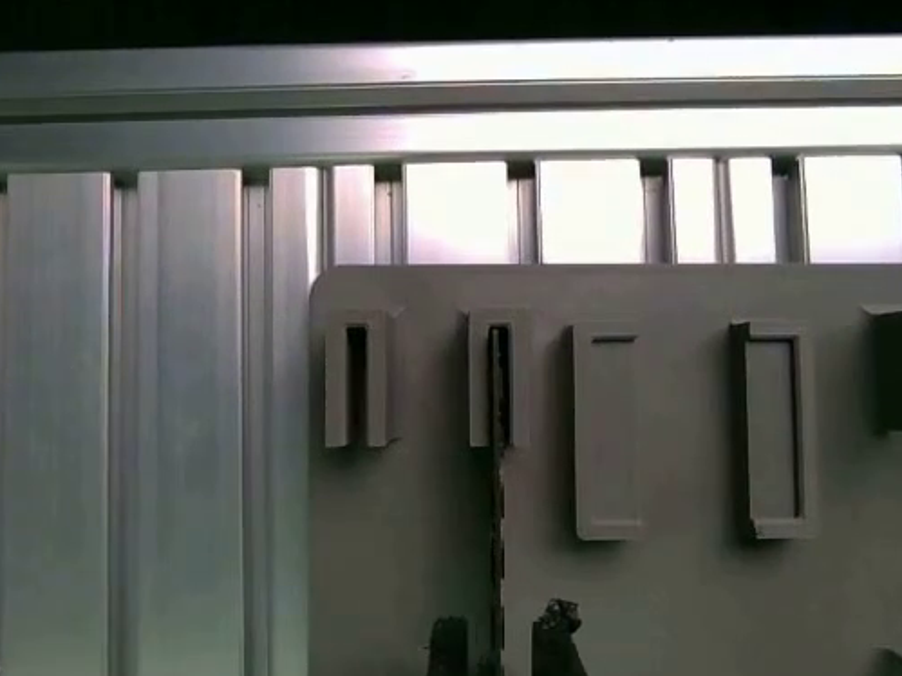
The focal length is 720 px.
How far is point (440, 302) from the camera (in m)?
0.204
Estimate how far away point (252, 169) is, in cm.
21.1
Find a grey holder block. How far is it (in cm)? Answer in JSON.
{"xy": [774, 389], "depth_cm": 19.3}
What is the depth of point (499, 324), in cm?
18.1
